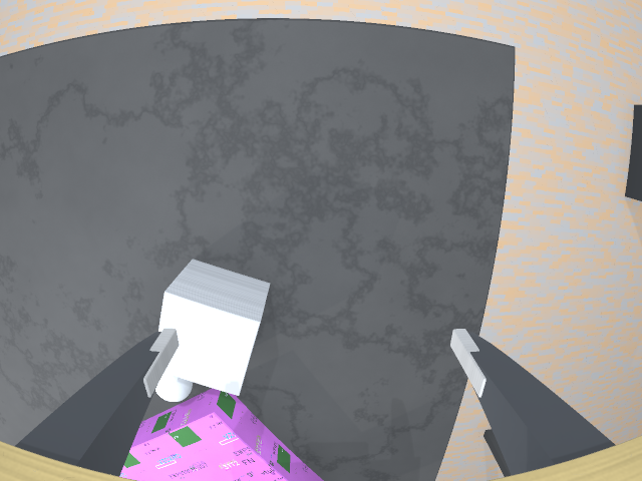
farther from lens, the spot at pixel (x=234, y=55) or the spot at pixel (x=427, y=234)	spot at pixel (x=427, y=234)
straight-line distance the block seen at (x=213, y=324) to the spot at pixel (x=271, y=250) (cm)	6.5
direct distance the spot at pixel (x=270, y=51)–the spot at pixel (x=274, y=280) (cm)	14.4
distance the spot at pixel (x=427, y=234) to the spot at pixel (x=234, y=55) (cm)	16.6
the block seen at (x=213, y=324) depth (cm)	19.4
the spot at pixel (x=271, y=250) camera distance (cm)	24.0
